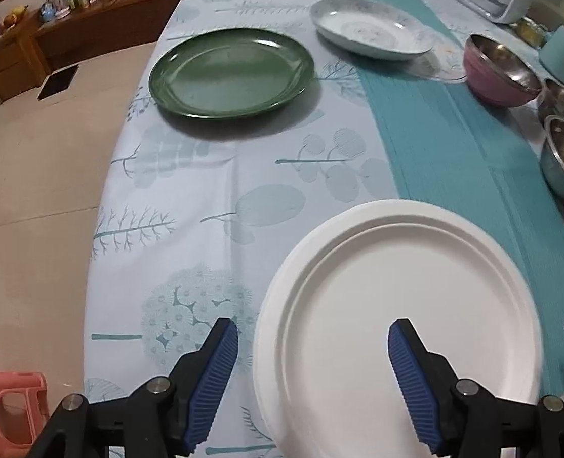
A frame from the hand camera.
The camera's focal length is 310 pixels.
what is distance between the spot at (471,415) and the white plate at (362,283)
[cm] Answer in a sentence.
In the real scene, the spot at (471,415) and the white plate at (362,283) are separated by 15.7 centimeters, point to point.
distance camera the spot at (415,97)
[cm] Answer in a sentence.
The spot at (415,97) lies at roughly 31.3 centimeters from the camera.
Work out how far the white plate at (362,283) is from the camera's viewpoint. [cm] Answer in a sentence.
From the lens, the white plate at (362,283) is about 21.2 centimeters away.
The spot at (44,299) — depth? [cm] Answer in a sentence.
The range from the camera to the spot at (44,299) is 91.7 centimeters.
